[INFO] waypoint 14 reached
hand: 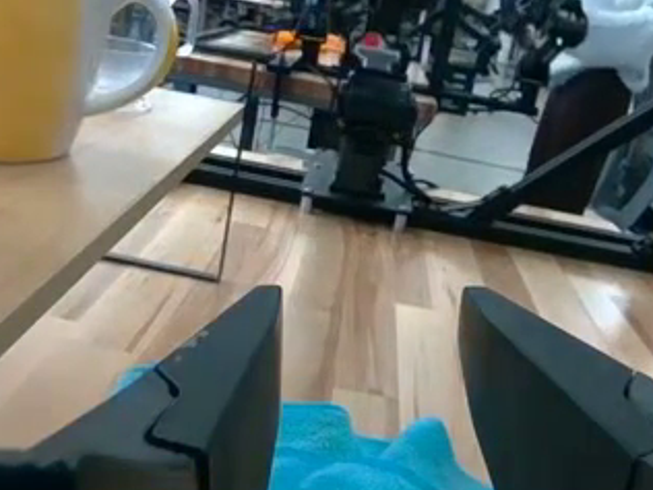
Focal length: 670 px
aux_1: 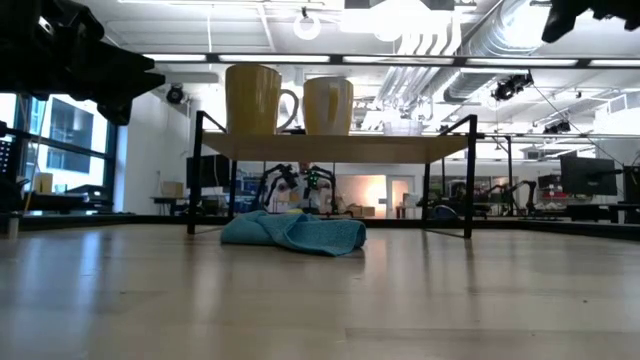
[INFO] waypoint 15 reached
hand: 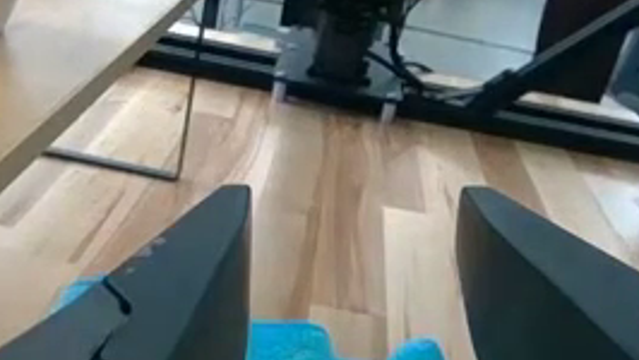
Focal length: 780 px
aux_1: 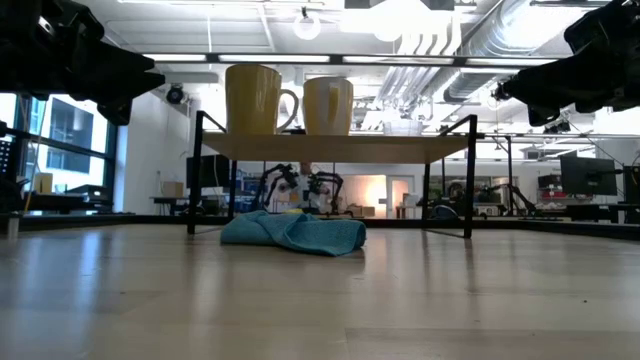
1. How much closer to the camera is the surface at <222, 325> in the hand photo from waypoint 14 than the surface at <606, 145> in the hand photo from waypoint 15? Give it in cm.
68.5 centimeters
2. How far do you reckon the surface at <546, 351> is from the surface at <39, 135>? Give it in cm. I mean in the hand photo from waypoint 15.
20.5 centimeters
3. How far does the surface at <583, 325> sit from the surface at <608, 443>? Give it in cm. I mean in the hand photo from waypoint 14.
57.7 centimeters
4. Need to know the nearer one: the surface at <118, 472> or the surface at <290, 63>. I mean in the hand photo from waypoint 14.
the surface at <118, 472>
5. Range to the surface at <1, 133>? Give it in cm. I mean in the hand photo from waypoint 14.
28.5 centimeters
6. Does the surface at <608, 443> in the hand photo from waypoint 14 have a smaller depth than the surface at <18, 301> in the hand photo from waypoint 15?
yes
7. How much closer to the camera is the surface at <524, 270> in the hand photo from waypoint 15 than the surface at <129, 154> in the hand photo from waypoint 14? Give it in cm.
25.4 centimeters
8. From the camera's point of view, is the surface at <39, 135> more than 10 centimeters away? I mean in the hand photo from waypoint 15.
yes
